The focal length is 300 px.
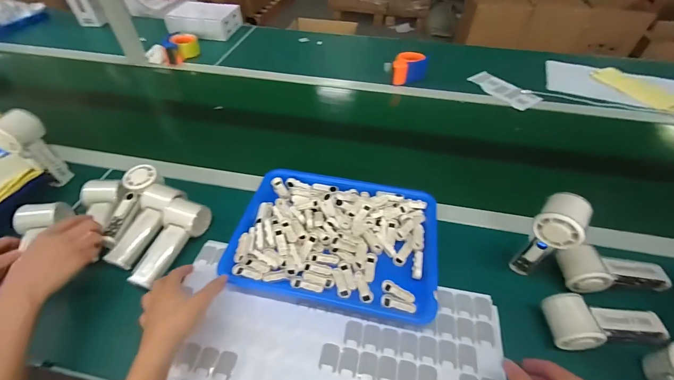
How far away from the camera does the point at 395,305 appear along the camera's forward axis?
1.488 ft

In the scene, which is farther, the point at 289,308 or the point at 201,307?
the point at 289,308

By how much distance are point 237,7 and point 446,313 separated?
123.8 centimetres

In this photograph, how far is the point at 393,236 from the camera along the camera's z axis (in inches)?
20.53

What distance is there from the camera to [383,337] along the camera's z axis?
0.43 metres

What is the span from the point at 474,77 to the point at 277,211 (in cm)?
74.0

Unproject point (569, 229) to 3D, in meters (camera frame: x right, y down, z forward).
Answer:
(0.297, 0.051, 0.389)

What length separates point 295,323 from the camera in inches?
17.32

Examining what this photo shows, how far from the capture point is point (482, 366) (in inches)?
15.98

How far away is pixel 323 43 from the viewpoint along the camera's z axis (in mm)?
1099

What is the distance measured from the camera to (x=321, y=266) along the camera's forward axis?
0.49m

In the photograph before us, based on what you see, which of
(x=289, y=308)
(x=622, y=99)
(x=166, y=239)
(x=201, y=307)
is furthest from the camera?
(x=622, y=99)

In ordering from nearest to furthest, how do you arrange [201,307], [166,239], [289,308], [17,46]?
[201,307], [289,308], [166,239], [17,46]

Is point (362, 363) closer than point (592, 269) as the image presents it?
Yes

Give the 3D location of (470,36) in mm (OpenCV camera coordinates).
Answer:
(929, -1070, 2122)

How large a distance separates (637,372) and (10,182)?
1.04 metres

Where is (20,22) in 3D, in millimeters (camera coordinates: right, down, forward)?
(-1167, -617, 1123)

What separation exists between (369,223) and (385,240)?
0.137 feet

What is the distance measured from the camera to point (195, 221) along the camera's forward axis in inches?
20.15

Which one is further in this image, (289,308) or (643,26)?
(643,26)

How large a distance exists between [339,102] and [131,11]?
107.8 cm

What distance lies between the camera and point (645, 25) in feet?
6.24

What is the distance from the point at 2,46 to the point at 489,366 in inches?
69.75
